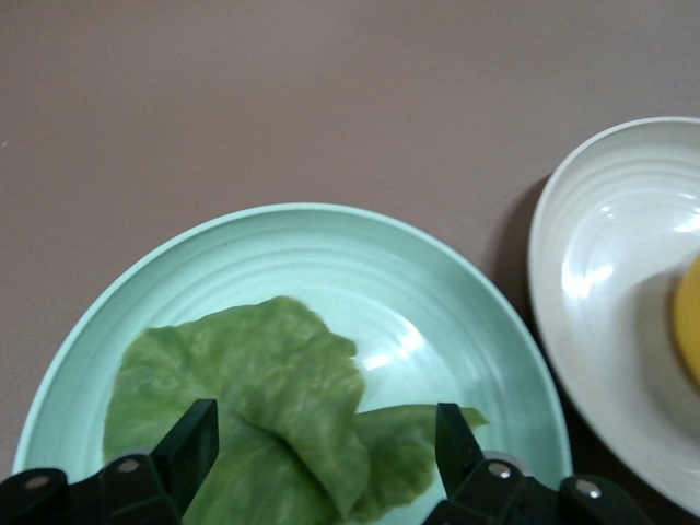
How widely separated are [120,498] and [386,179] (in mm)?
173

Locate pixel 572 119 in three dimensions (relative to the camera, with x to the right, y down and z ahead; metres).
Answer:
(0.128, -0.086, 0.246)

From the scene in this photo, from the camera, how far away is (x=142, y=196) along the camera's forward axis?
0.675ft

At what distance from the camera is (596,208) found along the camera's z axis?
21.9 centimetres

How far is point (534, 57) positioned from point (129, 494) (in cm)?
29.4

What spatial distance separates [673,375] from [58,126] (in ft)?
1.060

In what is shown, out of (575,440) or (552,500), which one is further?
(575,440)

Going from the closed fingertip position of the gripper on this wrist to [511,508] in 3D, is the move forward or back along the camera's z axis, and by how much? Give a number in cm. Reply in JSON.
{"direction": "back", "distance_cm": 6.8}

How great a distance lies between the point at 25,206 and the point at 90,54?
0.307ft

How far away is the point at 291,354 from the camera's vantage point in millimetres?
172

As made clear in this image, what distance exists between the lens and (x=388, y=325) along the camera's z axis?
0.620 ft

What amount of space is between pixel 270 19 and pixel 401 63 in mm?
82

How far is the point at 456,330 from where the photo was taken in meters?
0.184

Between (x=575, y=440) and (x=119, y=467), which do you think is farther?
(x=575, y=440)

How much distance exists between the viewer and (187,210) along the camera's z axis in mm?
205

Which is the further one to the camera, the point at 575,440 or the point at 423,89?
the point at 423,89

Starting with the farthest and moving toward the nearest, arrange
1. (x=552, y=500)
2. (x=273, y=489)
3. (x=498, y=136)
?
1. (x=498, y=136)
2. (x=273, y=489)
3. (x=552, y=500)

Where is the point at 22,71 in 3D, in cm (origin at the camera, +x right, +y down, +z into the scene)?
(-17.4, -10.3, 22.2)

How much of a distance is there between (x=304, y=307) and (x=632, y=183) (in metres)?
0.185

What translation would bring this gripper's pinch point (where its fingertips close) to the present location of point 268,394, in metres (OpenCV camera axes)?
(-0.023, -0.013, 0.001)

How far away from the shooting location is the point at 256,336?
0.174 m

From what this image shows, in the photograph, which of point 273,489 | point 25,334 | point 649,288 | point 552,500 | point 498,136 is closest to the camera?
point 552,500

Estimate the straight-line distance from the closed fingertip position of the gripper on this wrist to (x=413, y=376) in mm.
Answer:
43

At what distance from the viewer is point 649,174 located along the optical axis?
224 millimetres

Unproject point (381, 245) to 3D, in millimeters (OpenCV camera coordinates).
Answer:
(12, -10, 186)

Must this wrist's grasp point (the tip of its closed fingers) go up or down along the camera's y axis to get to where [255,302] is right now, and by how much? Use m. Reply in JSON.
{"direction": "up", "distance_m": 0.047}

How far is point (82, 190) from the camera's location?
0.668 feet
